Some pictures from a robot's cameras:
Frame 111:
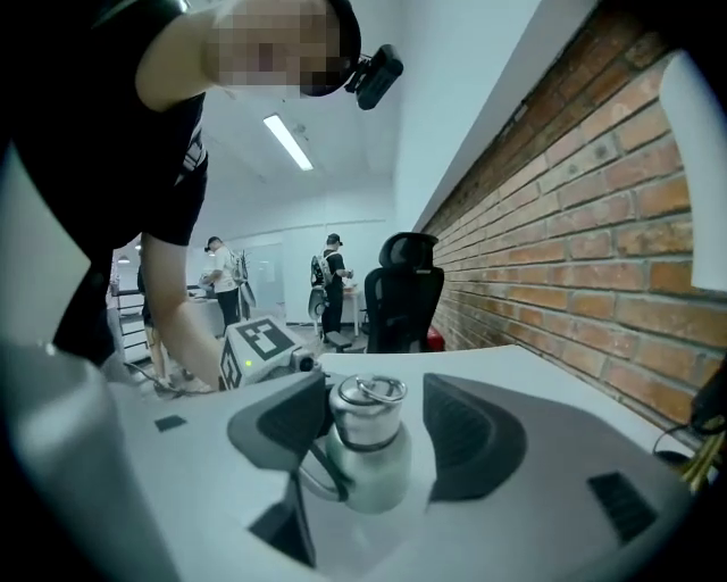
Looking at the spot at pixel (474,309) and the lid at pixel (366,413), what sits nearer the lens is the lid at pixel (366,413).
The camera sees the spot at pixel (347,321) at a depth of 118 inches.
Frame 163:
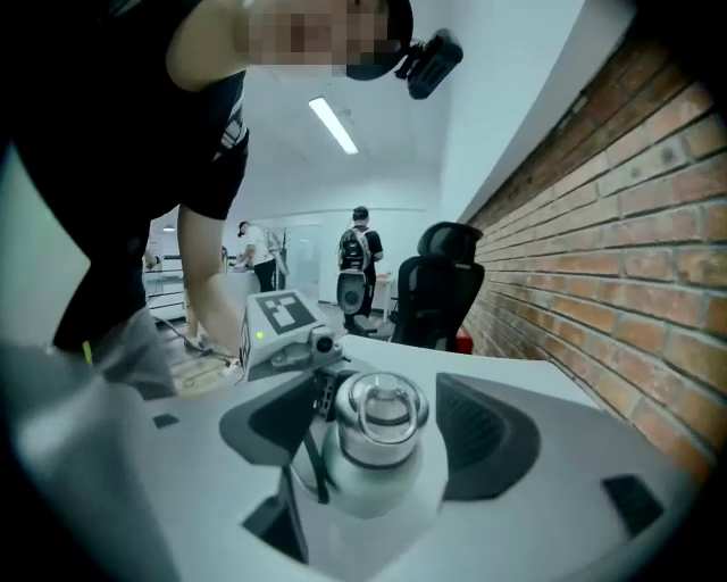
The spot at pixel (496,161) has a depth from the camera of 19 inches.
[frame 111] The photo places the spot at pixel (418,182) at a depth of 43 inches.
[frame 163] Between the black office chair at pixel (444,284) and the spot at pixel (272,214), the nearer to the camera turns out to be the black office chair at pixel (444,284).
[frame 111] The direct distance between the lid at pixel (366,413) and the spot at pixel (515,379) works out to 14 inches.
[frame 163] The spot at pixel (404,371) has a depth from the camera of 13 inches.
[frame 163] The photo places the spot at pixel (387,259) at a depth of 122 inches.
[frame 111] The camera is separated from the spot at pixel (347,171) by 114 inches.
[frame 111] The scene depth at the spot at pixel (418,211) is 47 inches.
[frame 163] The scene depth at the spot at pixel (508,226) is 26 inches.
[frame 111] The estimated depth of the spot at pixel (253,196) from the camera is 125 inches.
